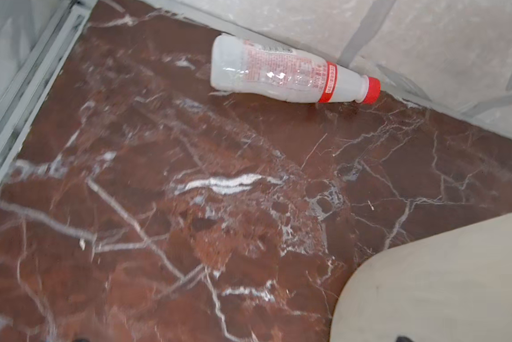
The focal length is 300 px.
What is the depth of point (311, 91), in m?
0.342
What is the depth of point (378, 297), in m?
0.251
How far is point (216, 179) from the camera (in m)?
0.341
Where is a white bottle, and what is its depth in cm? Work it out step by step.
Pixel: (277, 73)
Edge pixels: (211, 59), (378, 96)
Size in the image = √((378 − 211)² + (96 − 59)²) = 171 px
Real size ≈ 20.4 cm
Depth = focal length × real size ÷ size in the image = 300 × 20.4 ÷ 171 = 35.8 cm
